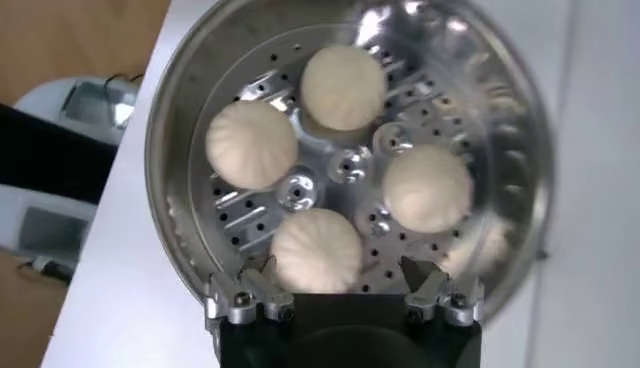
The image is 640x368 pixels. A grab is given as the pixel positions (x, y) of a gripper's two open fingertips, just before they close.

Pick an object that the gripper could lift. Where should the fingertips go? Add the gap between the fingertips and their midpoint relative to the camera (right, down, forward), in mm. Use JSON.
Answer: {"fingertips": [[416, 141], [438, 237]], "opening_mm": 88, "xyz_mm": [92, 1, 295]}

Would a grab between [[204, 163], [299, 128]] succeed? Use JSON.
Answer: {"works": false, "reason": "blocked"}

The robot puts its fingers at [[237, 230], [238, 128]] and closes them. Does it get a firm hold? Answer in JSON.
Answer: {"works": false, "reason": "finger_hits_object"}

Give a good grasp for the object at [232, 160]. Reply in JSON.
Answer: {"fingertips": [[246, 199], [261, 99]]}

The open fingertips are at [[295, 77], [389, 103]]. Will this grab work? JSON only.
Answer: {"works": true}

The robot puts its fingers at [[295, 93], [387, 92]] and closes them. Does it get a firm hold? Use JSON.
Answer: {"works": true}

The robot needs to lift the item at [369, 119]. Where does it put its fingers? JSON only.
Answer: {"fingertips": [[295, 78], [387, 109]]}

